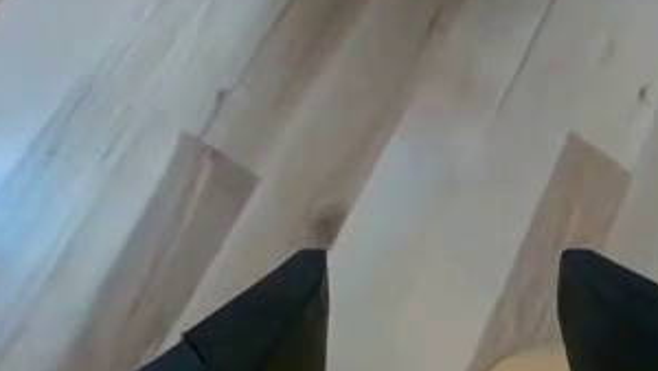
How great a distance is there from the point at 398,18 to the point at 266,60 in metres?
0.075

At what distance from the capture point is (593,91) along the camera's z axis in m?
0.392

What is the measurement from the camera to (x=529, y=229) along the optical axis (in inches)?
14.34

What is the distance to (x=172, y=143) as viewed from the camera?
0.314 m

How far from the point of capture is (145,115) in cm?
31.3

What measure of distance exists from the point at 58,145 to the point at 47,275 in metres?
0.053

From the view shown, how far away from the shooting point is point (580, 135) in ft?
1.259

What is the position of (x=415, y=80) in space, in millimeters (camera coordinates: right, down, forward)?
(44, -54, 357)

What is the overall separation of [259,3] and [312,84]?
0.150ft

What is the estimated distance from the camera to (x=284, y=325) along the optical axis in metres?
0.078

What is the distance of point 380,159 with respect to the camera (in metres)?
0.345

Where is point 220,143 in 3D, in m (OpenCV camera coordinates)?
(-0.048, -0.019, 0.321)

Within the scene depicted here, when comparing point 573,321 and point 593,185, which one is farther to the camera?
point 593,185

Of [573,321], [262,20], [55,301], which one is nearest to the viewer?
[573,321]

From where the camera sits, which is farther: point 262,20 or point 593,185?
point 593,185

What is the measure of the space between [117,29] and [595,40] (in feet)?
0.854

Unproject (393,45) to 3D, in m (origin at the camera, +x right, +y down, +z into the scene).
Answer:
(0.033, -0.071, 0.356)

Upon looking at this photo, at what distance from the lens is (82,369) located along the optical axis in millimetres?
290

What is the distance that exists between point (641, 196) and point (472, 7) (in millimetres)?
143

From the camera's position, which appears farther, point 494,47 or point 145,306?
point 494,47

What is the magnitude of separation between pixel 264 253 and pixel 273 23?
0.109 metres

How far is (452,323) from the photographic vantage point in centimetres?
34.3

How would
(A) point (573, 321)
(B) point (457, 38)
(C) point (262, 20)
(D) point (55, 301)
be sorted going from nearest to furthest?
(A) point (573, 321)
(D) point (55, 301)
(C) point (262, 20)
(B) point (457, 38)
